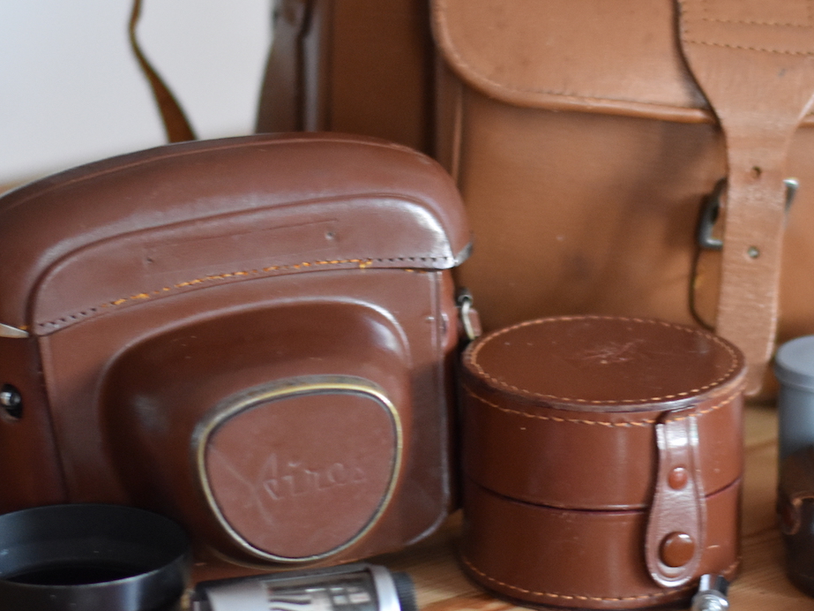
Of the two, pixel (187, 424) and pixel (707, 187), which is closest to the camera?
pixel (187, 424)
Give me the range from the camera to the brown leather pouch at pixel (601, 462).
710 millimeters
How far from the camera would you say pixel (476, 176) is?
805 millimeters
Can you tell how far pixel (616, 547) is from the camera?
721 millimeters
